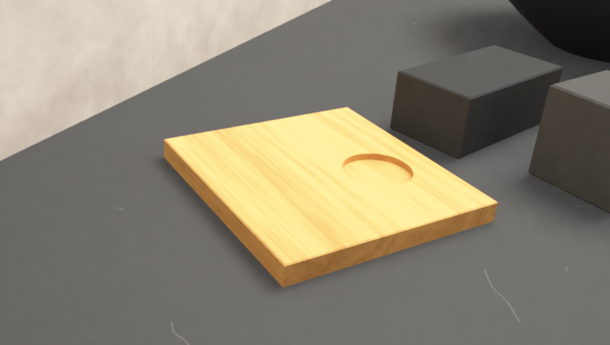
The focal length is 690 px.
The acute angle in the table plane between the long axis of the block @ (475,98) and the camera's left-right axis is 43°.
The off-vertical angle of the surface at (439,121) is 0°.
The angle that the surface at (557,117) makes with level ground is 90°.
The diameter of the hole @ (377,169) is 3 cm.
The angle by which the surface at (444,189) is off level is 0°.
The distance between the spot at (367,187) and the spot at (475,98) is 7 cm.
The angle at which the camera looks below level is 28°.
